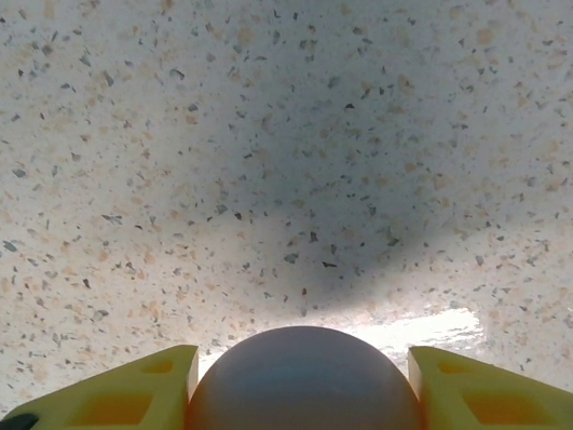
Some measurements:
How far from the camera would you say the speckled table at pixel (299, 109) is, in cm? Approximately 12.3cm.
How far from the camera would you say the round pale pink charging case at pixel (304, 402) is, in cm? Approximately 7.6cm.
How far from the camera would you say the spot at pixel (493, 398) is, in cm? Approximately 6.9cm.
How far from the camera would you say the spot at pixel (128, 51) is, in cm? Approximately 12.6cm.
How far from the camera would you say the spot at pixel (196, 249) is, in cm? Approximately 13.7cm.
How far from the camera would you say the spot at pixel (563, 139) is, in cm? Approximately 11.4cm.
